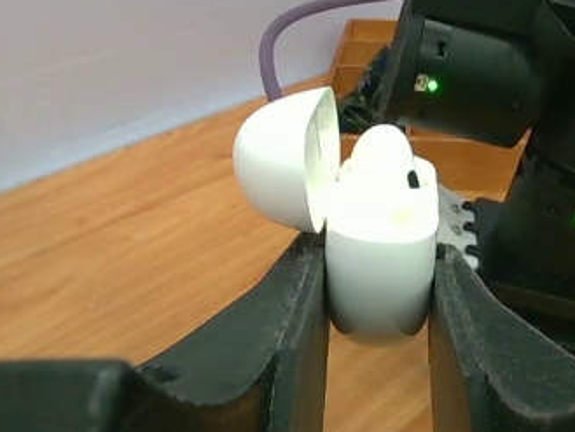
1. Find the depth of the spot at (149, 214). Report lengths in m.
0.596 m
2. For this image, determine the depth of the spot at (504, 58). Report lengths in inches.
10.0 in
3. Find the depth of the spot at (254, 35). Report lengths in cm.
79.7 cm
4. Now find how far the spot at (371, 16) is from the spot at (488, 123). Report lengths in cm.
68.2 cm
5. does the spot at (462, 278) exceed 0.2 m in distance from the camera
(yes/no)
no
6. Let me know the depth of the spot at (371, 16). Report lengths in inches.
35.6 in
